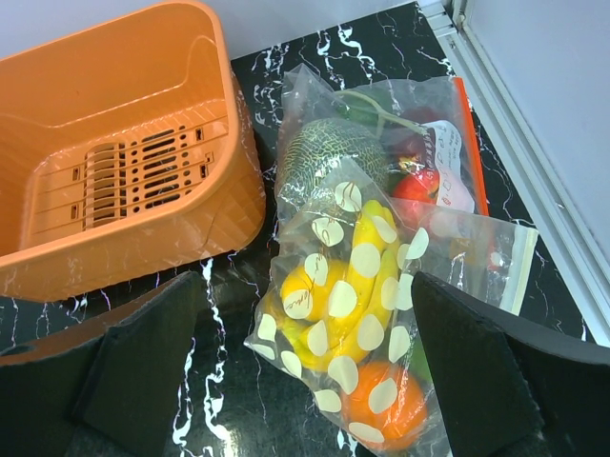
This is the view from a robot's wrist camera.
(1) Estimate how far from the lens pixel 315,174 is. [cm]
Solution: 34.6 cm
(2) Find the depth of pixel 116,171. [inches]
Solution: 20.8 in
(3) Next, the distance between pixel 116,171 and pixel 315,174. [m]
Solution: 0.336 m
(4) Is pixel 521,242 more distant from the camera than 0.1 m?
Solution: yep
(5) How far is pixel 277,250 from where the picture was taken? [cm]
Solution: 46.1 cm
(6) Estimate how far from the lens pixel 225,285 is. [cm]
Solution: 45.6 cm
